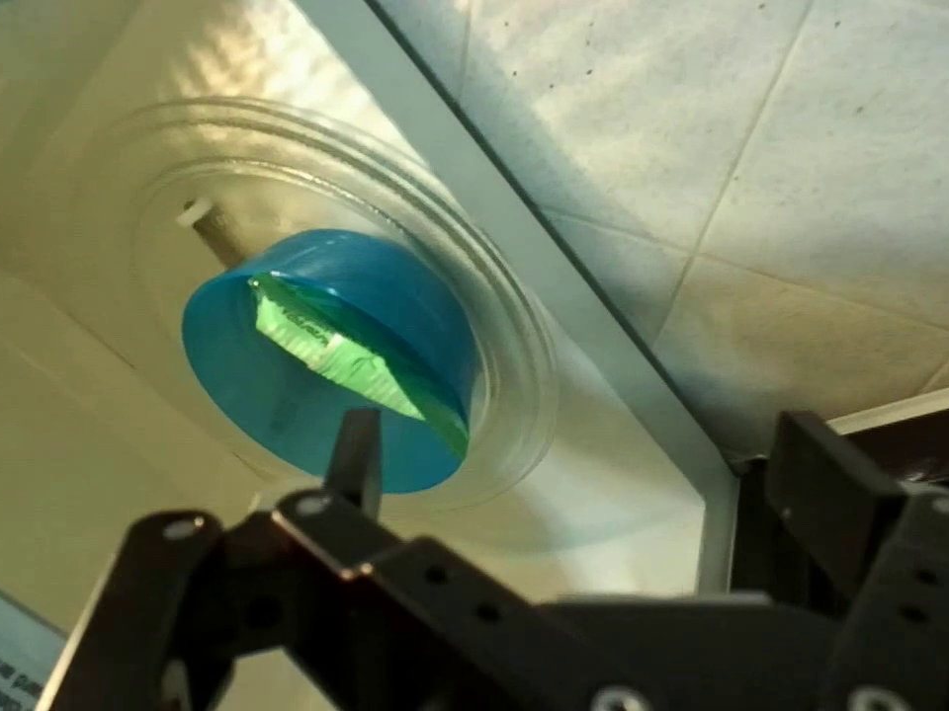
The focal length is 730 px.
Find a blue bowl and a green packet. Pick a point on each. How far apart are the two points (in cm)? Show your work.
Blue bowl: pixel (366, 277), depth ≈ 25.2 cm
Green packet: pixel (326, 334), depth ≈ 24.2 cm
Offset in the image plane ≈ 2.3 cm
Depth offset = 25.2 - 24.2 = 1.0 cm
Distance = √(offset in the image plane² + depth offset²) = √(2.3² + 1.0²) = 2.5 cm
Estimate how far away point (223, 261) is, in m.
0.334
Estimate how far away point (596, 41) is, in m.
0.255
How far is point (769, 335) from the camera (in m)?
0.314
